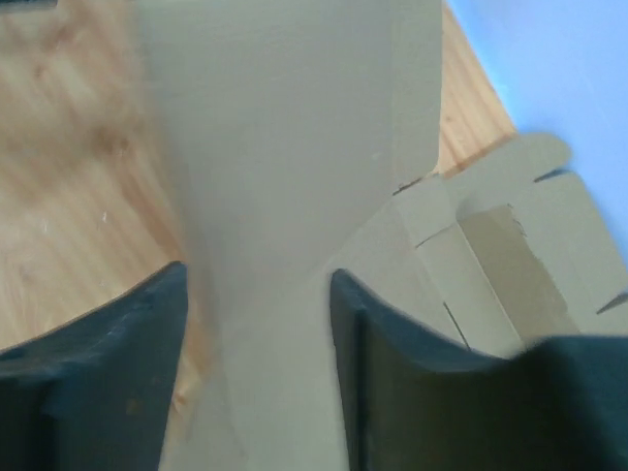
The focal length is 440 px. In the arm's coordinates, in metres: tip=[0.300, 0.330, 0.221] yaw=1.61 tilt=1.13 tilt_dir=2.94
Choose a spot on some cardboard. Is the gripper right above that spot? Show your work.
Cardboard: pixel (292, 60)
Going straight down, the gripper lands at: (149, 293)
Error right in the picture ≈ 0.112 m
Error up in the picture ≈ 0.207 m
Picture right, in the arm's axes = (cos(yaw), sin(yaw)) = (cos(1.61), sin(1.61)) = (-0.039, 0.999)
Picture up, in the arm's axes = (-sin(yaw), cos(yaw)) = (-0.999, -0.039)
Move = error right × picture right + error up × picture up = 0.112 × (-0.039, 0.999) + 0.207 × (-0.999, -0.039) = (-0.211, 0.104) m
Target = tip + move = (0.300, 0.330) + (-0.211, 0.104) = (0.089, 0.434) m
Distance to move = √((-0.211)² + 0.104²) = 0.235 m
Lined up (within 0.02 m)? 0.235 ≥ 0.02, so no
